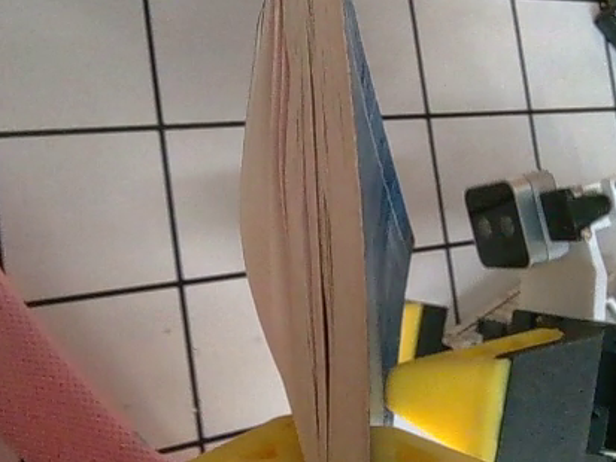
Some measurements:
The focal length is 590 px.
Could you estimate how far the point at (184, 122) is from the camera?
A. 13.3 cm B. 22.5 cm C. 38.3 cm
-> C
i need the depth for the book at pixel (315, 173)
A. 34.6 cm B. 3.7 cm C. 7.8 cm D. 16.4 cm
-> C
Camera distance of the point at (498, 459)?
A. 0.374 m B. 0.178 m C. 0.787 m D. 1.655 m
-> B
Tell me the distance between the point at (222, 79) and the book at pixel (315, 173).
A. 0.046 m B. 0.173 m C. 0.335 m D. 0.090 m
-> C
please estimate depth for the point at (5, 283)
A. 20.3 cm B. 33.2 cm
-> B
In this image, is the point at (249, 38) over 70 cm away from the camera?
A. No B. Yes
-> A
